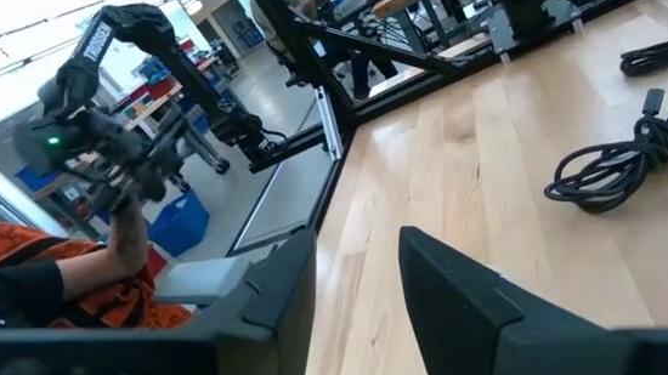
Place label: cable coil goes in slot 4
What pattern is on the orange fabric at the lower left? It has a black pattern printed over the orange.
Is the surface at [295, 267] further back in the scene than the black coil @ [615, 169]? nope
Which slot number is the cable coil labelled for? The cable coil is labelled for slot 4.
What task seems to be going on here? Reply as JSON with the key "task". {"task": "handling coiled cables on a wooden tabletop with a robot gripper"}
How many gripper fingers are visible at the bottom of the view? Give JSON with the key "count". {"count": 2}
